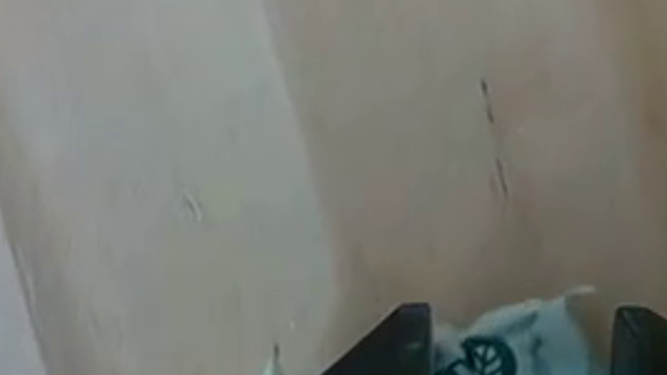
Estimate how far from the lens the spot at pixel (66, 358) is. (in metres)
0.124 metres.

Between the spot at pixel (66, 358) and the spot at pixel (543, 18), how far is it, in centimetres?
8.4 centimetres.

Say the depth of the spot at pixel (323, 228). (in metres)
0.115 metres.

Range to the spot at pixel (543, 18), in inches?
4.2 inches.

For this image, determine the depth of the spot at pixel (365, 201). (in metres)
0.113 metres.

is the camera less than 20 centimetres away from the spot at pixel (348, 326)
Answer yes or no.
Yes.

